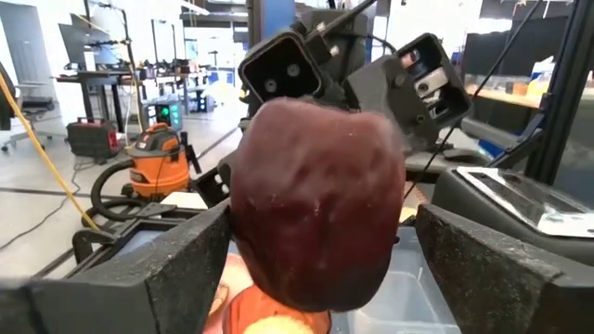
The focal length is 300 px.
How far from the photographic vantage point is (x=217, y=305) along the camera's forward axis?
1.211ft

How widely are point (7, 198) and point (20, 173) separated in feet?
2.265

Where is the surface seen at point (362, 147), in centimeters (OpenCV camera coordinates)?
(1.8, -0.6, 8.8)

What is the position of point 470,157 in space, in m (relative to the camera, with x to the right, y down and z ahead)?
(0.492, -0.036, 0.859)

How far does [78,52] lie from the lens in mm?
3460

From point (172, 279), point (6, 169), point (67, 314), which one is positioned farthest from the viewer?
point (6, 169)

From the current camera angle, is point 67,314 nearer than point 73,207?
Yes

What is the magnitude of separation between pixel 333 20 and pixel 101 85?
4197 millimetres

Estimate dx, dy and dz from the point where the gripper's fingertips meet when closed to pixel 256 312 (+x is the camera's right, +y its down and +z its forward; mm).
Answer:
(-50, 115, 172)

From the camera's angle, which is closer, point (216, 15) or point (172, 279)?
point (172, 279)

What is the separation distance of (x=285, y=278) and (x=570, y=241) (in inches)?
12.23

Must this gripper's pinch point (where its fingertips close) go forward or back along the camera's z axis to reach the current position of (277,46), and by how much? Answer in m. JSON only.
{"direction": "forward", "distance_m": 0.098}

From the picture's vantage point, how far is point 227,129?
4.537 m

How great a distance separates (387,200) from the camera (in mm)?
90

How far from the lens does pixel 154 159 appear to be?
2.391 meters

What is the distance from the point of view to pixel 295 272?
3.78 inches

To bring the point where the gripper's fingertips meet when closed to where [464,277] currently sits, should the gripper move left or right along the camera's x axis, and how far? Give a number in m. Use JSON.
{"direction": "right", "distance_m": 0.035}

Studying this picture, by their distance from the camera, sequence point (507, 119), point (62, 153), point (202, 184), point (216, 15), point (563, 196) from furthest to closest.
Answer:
1. point (216, 15)
2. point (62, 153)
3. point (507, 119)
4. point (563, 196)
5. point (202, 184)

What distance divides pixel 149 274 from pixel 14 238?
2.707 meters

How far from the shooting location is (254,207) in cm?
9.6

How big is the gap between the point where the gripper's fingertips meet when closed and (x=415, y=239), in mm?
424

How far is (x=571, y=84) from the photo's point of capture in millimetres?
455

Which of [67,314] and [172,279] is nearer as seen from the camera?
[67,314]

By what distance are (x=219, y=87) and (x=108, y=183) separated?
2.751 m

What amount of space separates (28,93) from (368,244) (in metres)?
5.023

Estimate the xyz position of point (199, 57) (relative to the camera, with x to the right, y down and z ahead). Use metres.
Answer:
(-1.641, -1.848, 4.891)

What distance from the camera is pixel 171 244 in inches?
2.89
